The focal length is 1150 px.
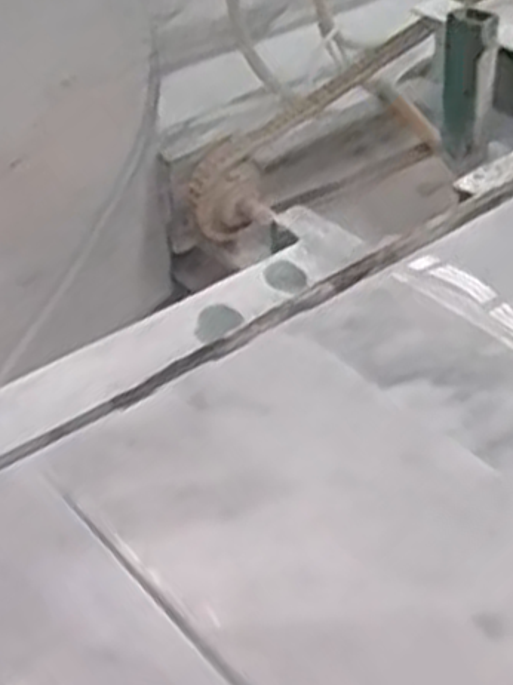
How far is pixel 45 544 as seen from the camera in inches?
24.78

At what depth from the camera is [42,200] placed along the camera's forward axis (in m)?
1.649

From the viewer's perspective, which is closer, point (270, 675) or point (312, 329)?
point (270, 675)

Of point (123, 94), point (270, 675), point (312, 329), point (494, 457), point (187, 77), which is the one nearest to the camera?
point (270, 675)

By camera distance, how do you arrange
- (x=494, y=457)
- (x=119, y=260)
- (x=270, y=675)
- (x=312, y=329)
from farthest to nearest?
(x=119, y=260), (x=312, y=329), (x=494, y=457), (x=270, y=675)

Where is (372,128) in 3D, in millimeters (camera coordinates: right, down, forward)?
(214, -395, 2133)

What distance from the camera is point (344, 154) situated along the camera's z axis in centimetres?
215.0

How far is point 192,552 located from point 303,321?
21.3cm

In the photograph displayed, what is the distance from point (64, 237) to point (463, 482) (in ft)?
3.786

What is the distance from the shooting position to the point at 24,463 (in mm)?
699

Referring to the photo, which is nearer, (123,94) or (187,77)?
(123,94)

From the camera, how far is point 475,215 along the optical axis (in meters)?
0.862

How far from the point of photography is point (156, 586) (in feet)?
2.010

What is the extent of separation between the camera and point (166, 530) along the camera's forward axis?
2.108 feet

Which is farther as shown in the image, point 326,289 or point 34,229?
point 34,229

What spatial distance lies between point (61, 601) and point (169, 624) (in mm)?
60

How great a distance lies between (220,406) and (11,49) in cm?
91.2

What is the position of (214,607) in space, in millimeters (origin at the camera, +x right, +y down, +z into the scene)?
(-22, 138, 595)

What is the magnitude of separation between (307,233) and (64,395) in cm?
24.4

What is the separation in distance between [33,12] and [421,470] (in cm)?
101.8

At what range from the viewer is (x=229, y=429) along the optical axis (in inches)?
27.61

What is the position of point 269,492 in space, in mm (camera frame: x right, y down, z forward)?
(7, 86, 658)

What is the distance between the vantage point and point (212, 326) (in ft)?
2.791
